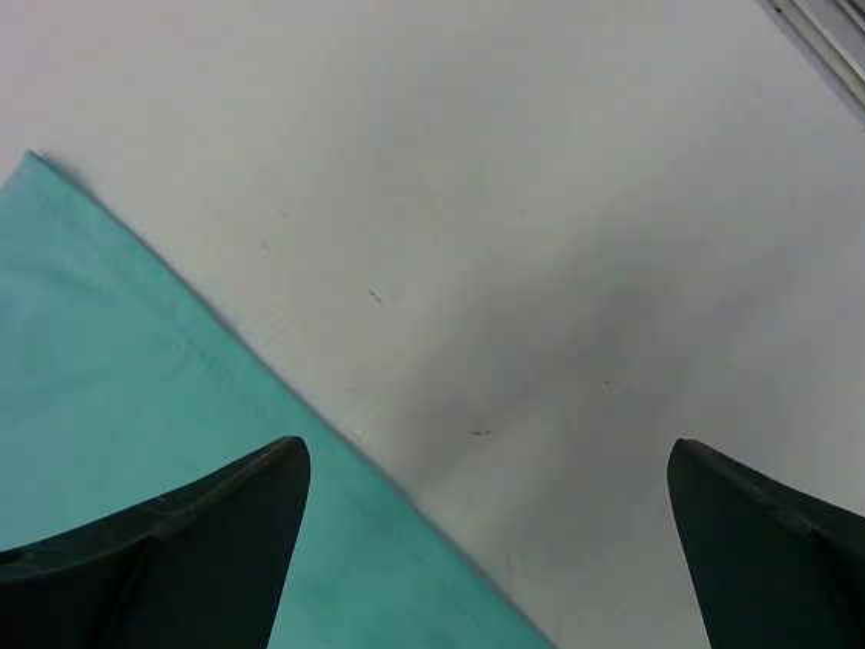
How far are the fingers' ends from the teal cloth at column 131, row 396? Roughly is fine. 14 centimeters
